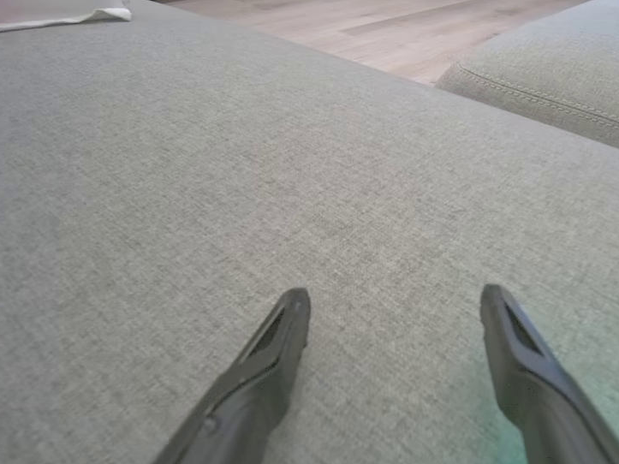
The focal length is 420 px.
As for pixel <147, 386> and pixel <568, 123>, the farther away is pixel <568, 123>.
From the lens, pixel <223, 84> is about 24.9 cm away.
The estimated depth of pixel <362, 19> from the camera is 192.2 cm.
